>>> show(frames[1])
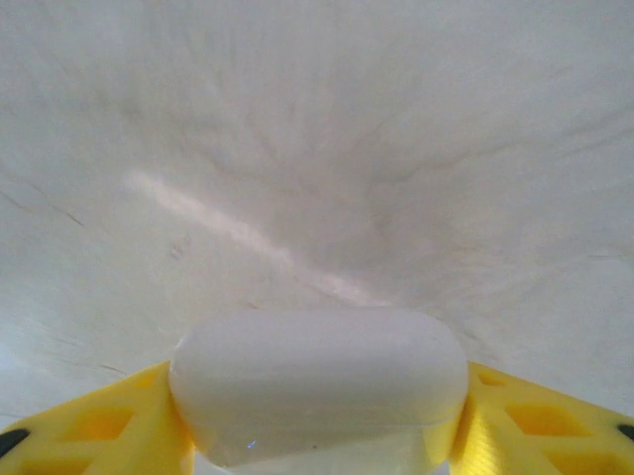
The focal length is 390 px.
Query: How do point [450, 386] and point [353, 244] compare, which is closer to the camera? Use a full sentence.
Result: Of point [450, 386] and point [353, 244], the one in front from the camera's view is point [450, 386].
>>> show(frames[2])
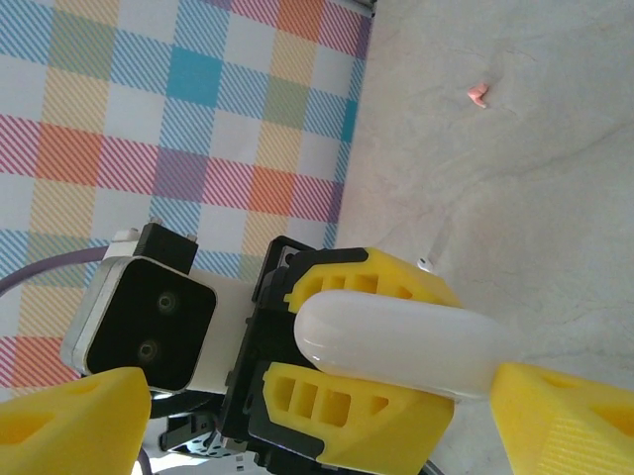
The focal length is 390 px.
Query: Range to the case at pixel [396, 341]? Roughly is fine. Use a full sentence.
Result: The range from the camera to the case at pixel [396, 341] is 9 cm.
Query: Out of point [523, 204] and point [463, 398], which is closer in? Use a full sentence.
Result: Of point [463, 398] and point [523, 204], the one nearer the lens is point [463, 398].
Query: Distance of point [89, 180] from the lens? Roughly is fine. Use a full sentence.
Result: Looking through the camera, point [89, 180] is about 64 cm away.
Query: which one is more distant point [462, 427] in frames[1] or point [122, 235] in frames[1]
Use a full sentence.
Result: Ranking point [462, 427] in frames[1] and point [122, 235] in frames[1] by depth, the farther comes out as point [122, 235] in frames[1].
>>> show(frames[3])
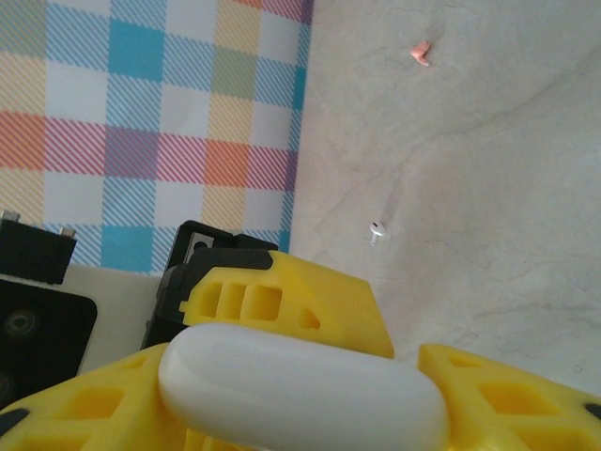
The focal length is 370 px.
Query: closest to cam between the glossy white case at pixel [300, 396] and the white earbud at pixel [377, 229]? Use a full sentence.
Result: When the glossy white case at pixel [300, 396] and the white earbud at pixel [377, 229] are compared by distance to the camera, the closer is the glossy white case.
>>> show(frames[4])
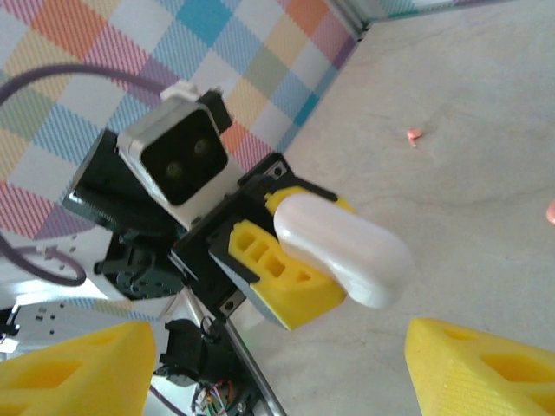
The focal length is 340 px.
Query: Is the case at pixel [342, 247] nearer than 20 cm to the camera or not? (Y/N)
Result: Y.
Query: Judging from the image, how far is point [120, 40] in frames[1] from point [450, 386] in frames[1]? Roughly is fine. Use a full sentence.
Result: Between point [120, 40] in frames[1] and point [450, 386] in frames[1], the distance is 13 cm.
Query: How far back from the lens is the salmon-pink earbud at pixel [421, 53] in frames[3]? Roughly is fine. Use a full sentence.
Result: The salmon-pink earbud at pixel [421, 53] in frames[3] is at a depth of 43 cm.
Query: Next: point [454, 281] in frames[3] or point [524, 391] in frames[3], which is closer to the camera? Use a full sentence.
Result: Between point [454, 281] in frames[3] and point [524, 391] in frames[3], the one that comes first in depth is point [524, 391] in frames[3].
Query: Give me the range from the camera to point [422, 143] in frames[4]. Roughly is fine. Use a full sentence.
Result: The photo places point [422, 143] in frames[4] at a depth of 52 cm.
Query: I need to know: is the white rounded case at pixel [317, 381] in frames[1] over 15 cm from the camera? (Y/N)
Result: N.
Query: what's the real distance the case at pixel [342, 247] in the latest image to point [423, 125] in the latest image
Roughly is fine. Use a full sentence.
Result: A straight line from the case at pixel [342, 247] in the latest image to point [423, 125] in the latest image would be 48 cm long.
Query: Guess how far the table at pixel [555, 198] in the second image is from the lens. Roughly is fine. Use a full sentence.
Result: The z-distance from the camera to the table at pixel [555, 198] in the second image is 37 cm.
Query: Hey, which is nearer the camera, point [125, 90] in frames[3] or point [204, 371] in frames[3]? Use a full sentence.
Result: From the camera's viewpoint, the closer of point [125, 90] in frames[3] and point [204, 371] in frames[3] is point [204, 371] in frames[3].
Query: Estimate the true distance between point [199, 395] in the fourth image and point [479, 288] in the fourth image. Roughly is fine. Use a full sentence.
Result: Measured in 3D, the distance from point [199, 395] in the fourth image to point [479, 288] in the fourth image is 47 cm.
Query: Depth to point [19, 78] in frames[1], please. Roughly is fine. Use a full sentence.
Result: The camera sees point [19, 78] in frames[1] at a depth of 13 cm.
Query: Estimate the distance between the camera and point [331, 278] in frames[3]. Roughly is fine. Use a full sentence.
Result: The range from the camera to point [331, 278] in frames[3] is 10 cm.
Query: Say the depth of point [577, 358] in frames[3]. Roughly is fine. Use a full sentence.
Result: Point [577, 358] in frames[3] appears at a camera distance of 28 cm.
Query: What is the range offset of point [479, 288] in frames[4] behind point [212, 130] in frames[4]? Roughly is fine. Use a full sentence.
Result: Along the optical axis, point [479, 288] in frames[4] is offset behind point [212, 130] in frames[4] by 21 cm.
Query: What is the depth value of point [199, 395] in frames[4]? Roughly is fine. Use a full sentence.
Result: The range from the camera to point [199, 395] in frames[4] is 58 cm.
